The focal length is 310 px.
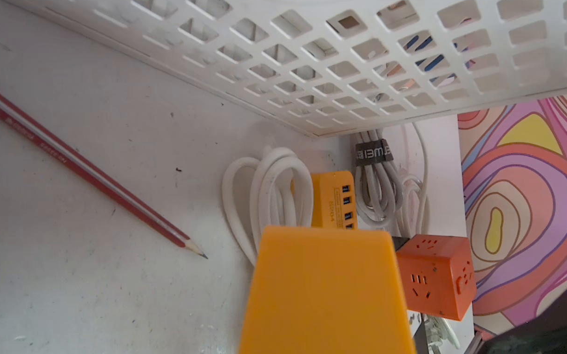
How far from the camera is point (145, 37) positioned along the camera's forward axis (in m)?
0.164

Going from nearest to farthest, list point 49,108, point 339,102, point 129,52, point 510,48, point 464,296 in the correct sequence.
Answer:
point 510,48 → point 49,108 → point 129,52 → point 339,102 → point 464,296

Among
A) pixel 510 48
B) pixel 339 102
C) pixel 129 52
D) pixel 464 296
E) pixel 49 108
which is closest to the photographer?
pixel 510 48

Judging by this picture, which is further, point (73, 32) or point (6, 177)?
point (73, 32)

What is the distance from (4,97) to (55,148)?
0.082ft

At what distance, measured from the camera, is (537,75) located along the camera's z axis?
148mm

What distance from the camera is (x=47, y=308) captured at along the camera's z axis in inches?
5.73

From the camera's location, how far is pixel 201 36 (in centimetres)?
15.9

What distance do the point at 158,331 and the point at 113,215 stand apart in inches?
2.42

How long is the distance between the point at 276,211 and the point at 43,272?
119mm

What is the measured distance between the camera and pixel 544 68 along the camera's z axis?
142 mm

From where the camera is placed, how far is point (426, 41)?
138 mm

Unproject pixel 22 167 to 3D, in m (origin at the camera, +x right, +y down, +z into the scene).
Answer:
(-0.107, -0.004, 0.144)

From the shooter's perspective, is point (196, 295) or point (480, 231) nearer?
point (196, 295)

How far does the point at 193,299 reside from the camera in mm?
191

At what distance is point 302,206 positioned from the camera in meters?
0.228

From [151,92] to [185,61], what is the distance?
25mm

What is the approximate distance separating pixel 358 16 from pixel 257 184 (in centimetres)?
11.7

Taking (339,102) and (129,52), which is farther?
(339,102)

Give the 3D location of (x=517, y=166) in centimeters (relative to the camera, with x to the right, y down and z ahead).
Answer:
(49.4, -2.0, 59.7)

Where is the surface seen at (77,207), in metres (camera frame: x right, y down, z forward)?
(-0.092, 0.013, 0.156)

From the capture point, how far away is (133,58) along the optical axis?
0.179 meters

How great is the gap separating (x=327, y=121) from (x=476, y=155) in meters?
0.579
